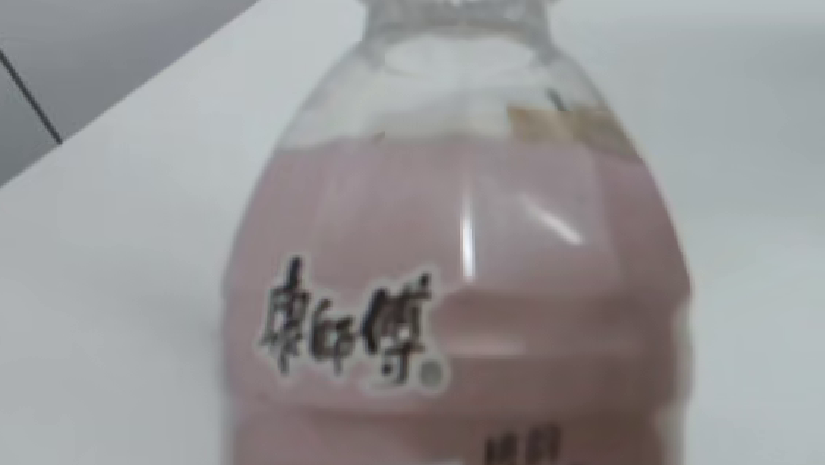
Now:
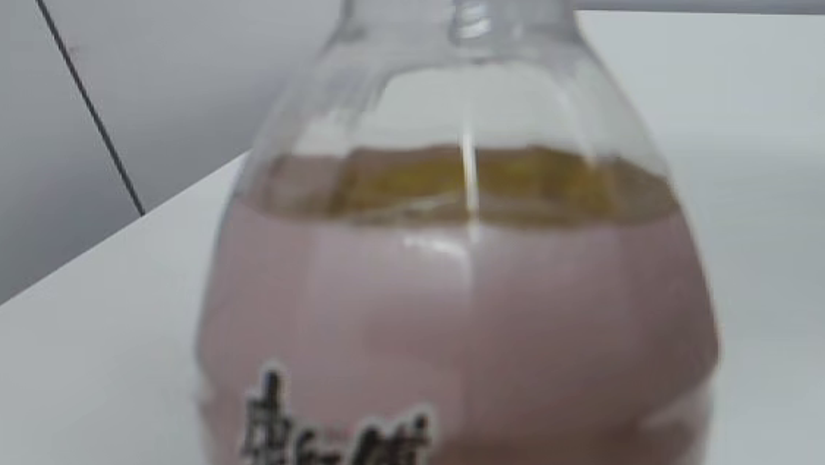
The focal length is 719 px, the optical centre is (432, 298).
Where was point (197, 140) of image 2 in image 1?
[112, 58]
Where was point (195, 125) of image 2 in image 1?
[109, 42]
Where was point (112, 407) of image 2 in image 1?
[44, 342]
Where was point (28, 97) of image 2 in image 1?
out of view
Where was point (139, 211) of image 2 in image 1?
[55, 138]
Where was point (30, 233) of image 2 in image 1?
out of view
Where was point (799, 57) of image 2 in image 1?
out of view
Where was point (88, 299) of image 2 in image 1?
[10, 236]
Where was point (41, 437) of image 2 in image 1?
out of view
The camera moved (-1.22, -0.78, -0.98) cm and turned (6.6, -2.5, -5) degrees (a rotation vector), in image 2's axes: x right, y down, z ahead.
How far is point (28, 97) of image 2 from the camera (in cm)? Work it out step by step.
In image 1: out of view, so can't triangulate
Depth by eye ≈ 49.0 cm
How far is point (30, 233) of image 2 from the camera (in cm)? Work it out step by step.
In image 1: out of view, so can't triangulate
Depth by eye ≈ 51.4 cm
